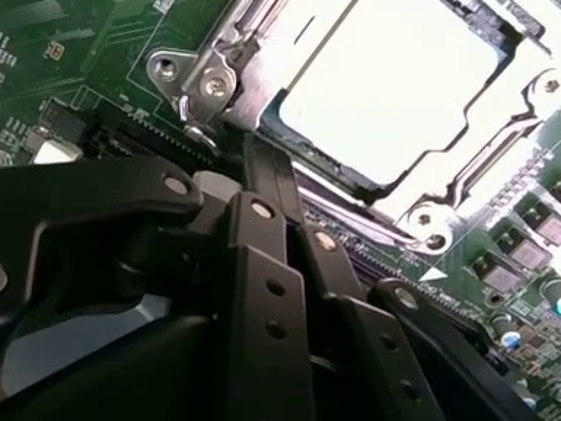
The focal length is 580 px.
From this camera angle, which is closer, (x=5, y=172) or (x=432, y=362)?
(x=5, y=172)

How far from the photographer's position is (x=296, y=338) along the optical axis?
85mm

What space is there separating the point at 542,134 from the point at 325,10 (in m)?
0.07

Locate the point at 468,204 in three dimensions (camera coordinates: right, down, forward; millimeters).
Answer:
(54, -2, 174)

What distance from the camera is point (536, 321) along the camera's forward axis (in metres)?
0.20

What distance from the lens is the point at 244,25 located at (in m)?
0.14

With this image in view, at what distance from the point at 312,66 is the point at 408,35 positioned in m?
0.02

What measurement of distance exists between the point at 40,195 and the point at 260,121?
71mm

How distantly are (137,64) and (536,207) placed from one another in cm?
12.1

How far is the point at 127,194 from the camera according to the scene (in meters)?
0.10

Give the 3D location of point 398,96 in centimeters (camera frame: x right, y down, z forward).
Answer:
(2.9, -2.8, 14.8)

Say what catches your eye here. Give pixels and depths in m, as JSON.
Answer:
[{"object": "cpu", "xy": [395, 80], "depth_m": 0.145}, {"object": "socket", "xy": [228, 24], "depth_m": 0.136}]

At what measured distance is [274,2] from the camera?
5.30 inches

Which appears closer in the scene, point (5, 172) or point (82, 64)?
point (5, 172)

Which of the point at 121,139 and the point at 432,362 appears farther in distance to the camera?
the point at 121,139

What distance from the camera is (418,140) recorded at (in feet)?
0.51

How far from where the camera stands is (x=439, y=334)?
11.6 cm

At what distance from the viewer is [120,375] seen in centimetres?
7.4
